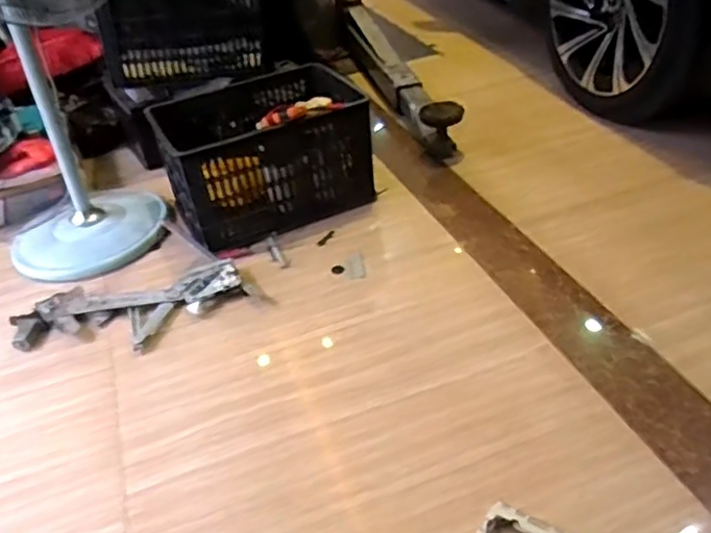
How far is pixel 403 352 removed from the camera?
125.5 centimetres

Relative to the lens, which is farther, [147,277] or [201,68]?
[201,68]

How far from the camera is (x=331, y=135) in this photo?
1.57 m

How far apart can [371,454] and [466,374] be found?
251 millimetres

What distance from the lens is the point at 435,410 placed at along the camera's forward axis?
1.16 meters

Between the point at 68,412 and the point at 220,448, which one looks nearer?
the point at 220,448

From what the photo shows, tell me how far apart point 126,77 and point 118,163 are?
327mm

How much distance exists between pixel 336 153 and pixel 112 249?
24.82 inches

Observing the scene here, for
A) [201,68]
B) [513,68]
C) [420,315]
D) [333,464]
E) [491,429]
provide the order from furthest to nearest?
[513,68], [201,68], [420,315], [491,429], [333,464]

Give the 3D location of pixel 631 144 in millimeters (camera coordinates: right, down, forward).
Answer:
(805, -358, 1893)

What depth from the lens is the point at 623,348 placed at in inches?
47.53

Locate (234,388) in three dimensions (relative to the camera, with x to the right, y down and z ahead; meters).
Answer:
(-0.224, 0.225, 1.193)

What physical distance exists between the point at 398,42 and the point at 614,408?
2.11 metres

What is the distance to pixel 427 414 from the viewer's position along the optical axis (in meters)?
1.16

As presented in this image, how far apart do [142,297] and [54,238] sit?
0.41m

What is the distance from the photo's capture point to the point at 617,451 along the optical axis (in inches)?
41.48

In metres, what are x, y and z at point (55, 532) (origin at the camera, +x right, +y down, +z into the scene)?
(-0.483, 0.429, 1.045)

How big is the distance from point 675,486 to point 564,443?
0.558 ft

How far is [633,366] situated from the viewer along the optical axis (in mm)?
1183

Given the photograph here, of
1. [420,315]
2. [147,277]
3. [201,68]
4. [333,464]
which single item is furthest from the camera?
[201,68]

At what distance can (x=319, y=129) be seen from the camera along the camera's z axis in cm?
155.4

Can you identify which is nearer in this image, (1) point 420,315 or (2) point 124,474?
(2) point 124,474

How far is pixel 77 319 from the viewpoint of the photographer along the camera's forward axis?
56.02 inches
